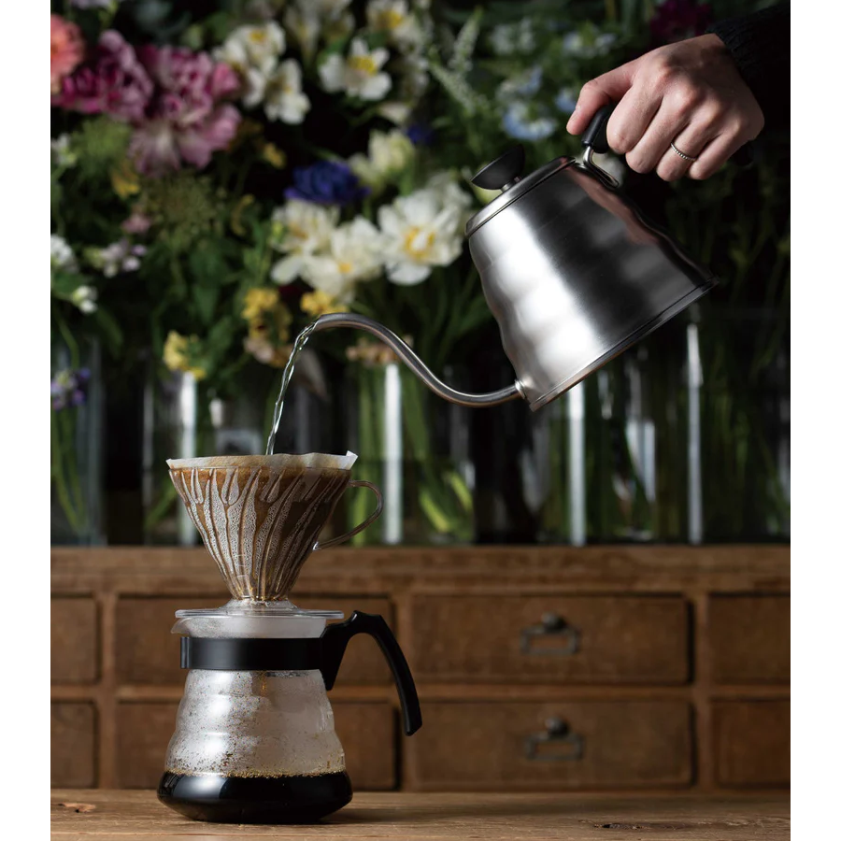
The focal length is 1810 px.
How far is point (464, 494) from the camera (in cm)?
203.9
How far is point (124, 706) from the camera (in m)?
1.897
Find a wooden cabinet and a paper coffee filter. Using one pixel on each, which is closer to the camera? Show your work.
Wooden cabinet: at (471, 664), depth ≈ 188.4 cm
Paper coffee filter: at (267, 461), depth ≈ 104.7 cm
Comparison: 104.7 < 188.4
Answer: paper coffee filter
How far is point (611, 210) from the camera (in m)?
1.048
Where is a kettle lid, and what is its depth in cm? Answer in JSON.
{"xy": [509, 182], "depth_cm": 107.7}
